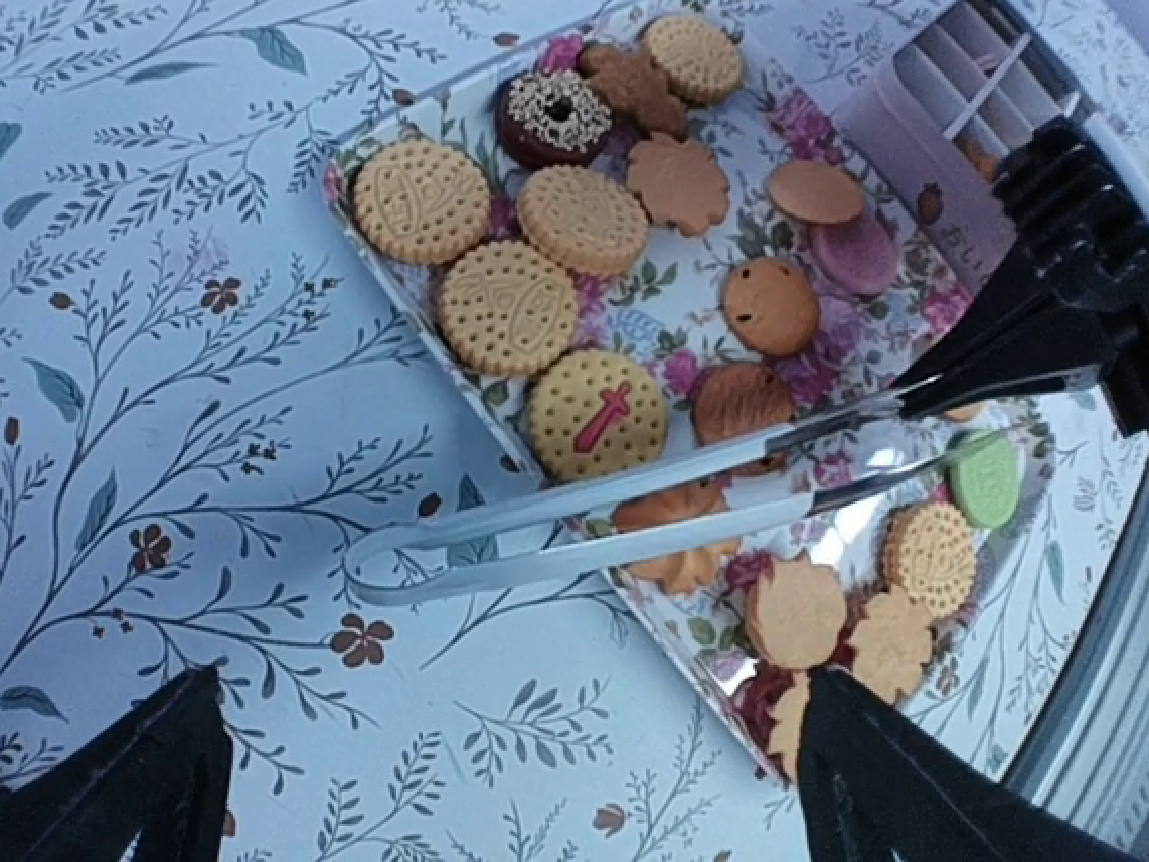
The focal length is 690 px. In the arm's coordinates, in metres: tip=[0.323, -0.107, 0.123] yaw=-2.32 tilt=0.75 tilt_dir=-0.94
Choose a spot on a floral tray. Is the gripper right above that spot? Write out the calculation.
Floral tray: pixel (659, 317)
Where the gripper would land: (447, 638)
Offset right in the image ≈ 0.076 m
Offset up in the image ≈ 0.113 m
Image right, in the arm's axes = (cos(yaw), sin(yaw)) = (cos(-2.32), sin(-2.32)) = (-0.681, -0.732)
Image up, in the arm's axes = (-sin(yaw), cos(yaw)) = (0.732, -0.681)
Move = offset right × image right + offset up × image up = 0.076 × (-0.681, -0.732) + 0.113 × (0.732, -0.681) = (0.031, -0.133) m
Goal = tip + move = (0.323, -0.107) + (0.031, -0.133) = (0.354, -0.240) m
Length of the move = √(0.031² + (-0.133)²) = 0.137 m
Lined up (within 0.02 m)? 0.137 ≥ 0.02, so no
